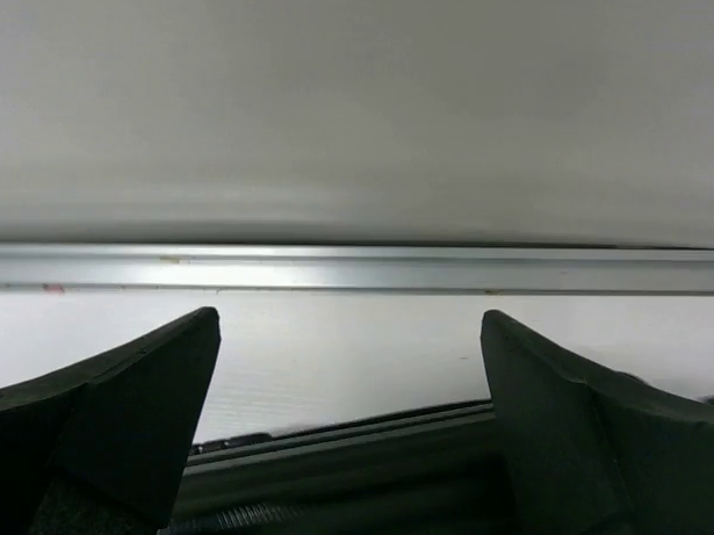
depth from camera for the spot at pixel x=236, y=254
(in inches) It's roughly 17.0 in from the lens.
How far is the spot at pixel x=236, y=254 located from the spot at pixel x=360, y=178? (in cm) I get 14.9 cm.
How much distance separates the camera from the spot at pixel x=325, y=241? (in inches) Around 17.2 in.
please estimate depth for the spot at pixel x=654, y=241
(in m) Somewhere near 0.429 m.
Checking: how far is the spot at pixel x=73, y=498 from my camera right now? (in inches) Maybe 3.2 in.
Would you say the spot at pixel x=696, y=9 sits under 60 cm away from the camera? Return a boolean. True
